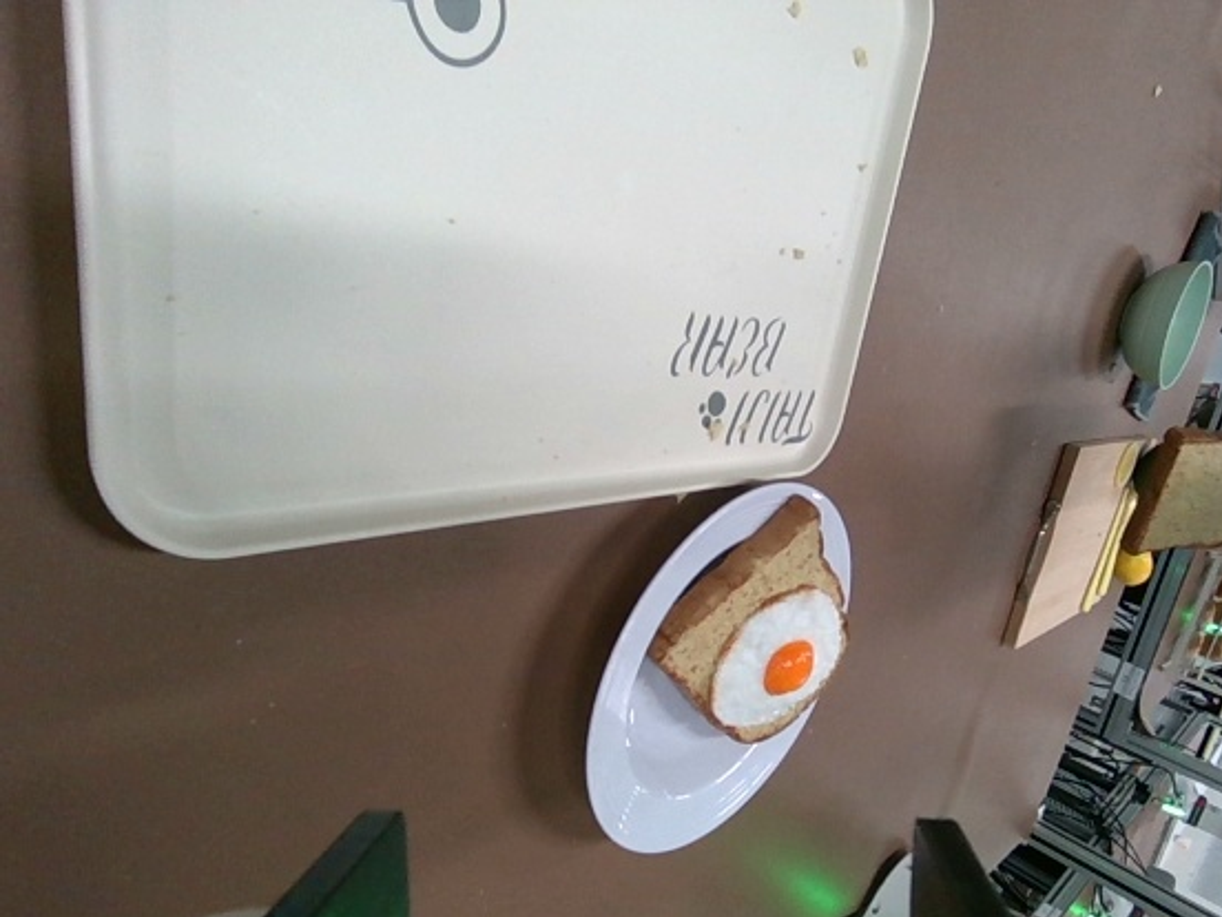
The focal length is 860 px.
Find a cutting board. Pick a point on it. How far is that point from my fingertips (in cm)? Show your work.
Where the fingertips would meet: at (661, 866), depth ~ 16.4 cm
Cutting board: at (1094, 470), depth ~ 96.0 cm
Ahead = object depth - fingertip depth = 96.0 - 16.4 = 79.6 cm
Right of the fingertips ~ 43.6 cm
Down from the fingertips ~ -14.2 cm
Distance = sqrt(ahead**2 + right**2 + down**2) = sqrt(79.6**2 + 43.6**2 + (-14.2)**2) = 91.9 cm
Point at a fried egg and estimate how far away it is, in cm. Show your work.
Location: (780, 658)
Opposite edges: (718, 721), (834, 605)
Span in pixels = sqrt((834 - 718)**2 + (721 - 605)**2) = 164 px
Actual span ~ 9.3 cm
Depth = focal length * actual span / span in pixels = 860 * 9.3 / 164 = 48.8 cm
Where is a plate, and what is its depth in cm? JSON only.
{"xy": [667, 776], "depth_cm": 47.8}
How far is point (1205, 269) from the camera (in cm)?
86.5
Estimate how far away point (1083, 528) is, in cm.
101.1
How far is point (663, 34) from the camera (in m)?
0.328
